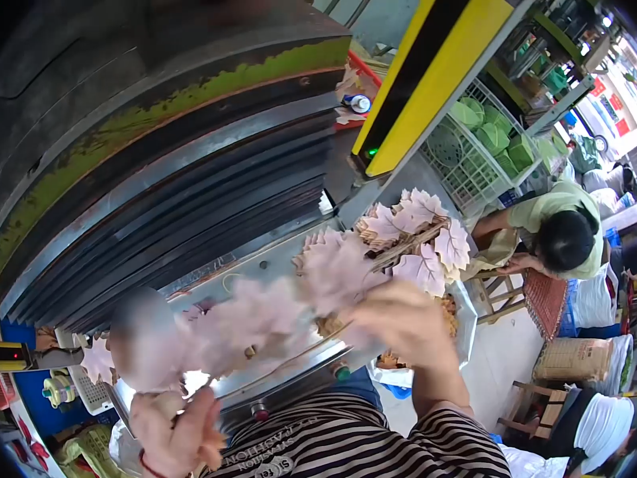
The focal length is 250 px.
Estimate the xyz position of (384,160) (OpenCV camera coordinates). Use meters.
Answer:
(0.051, -0.061, 0.178)

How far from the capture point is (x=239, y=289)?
0.232m

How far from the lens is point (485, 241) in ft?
2.746

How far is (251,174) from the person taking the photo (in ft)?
0.728

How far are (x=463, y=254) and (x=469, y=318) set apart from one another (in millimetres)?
511

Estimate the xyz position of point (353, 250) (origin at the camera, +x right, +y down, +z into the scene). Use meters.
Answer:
(0.037, 0.012, 0.260)

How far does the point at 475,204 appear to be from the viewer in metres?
0.645

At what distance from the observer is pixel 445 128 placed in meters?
0.589

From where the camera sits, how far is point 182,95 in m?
0.113

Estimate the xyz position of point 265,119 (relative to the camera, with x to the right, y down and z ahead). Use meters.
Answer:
(-0.042, -0.094, 0.173)

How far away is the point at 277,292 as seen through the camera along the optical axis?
0.785ft

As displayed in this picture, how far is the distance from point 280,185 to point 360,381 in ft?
1.310

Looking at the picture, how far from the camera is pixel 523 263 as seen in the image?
25.63 inches

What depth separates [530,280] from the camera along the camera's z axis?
0.638 m

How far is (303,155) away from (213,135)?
0.337ft

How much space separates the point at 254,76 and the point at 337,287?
0.664 feet
